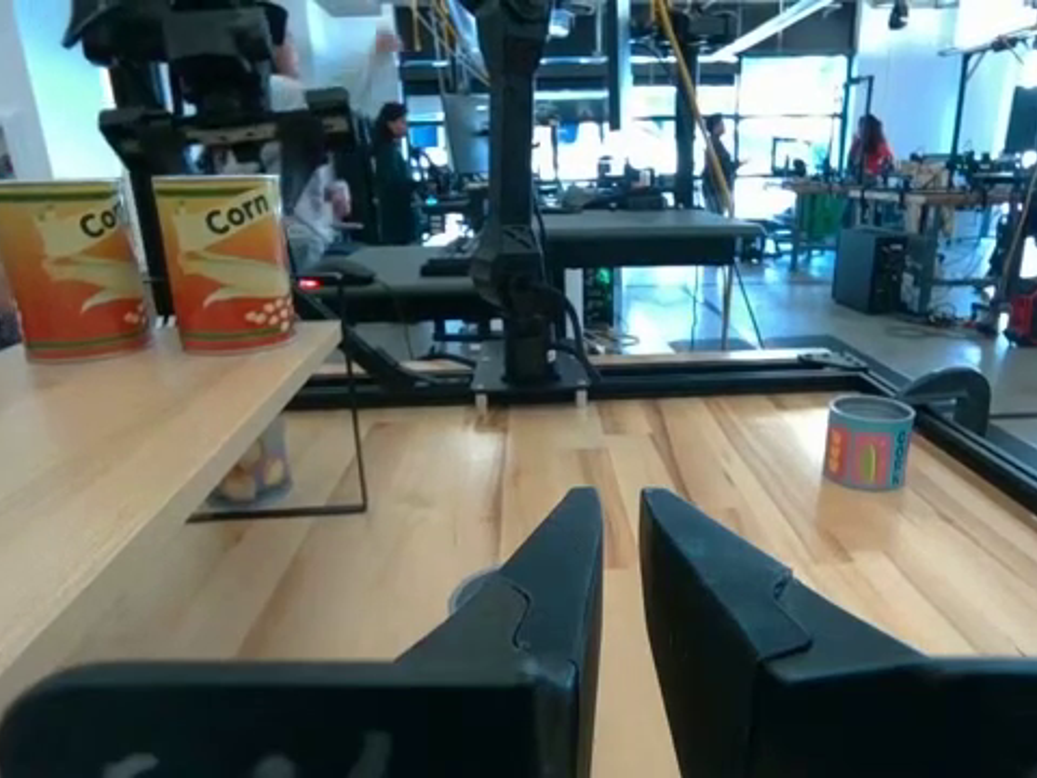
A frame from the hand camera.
Query: please estimate depth for the can at (59, 223)
Result: around 371 mm
Query: Need the can at (59, 223)'s length.
Result: around 96 mm
